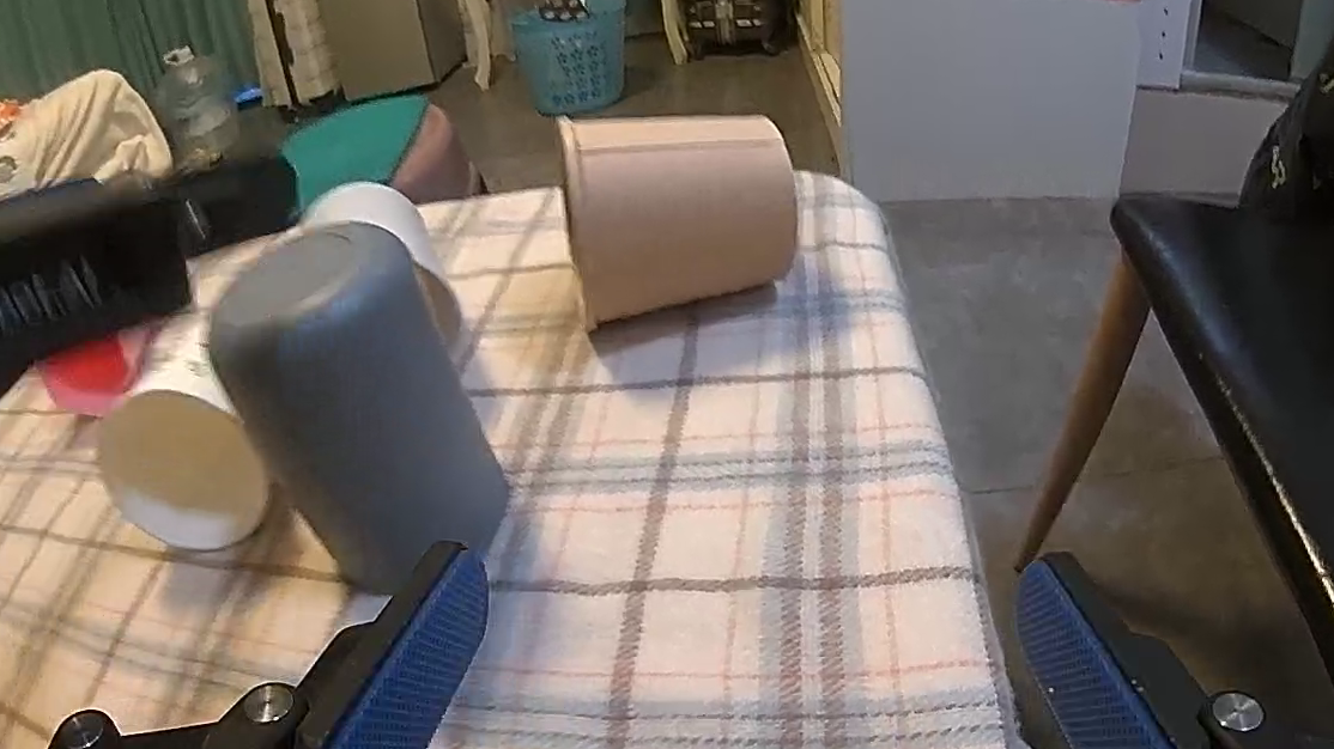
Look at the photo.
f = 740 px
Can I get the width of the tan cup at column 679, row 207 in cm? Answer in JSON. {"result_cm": 8.8}
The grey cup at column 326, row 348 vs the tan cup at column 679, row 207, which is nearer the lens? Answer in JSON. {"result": "grey cup"}
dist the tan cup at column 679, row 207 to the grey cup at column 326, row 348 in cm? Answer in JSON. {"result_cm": 14.5}
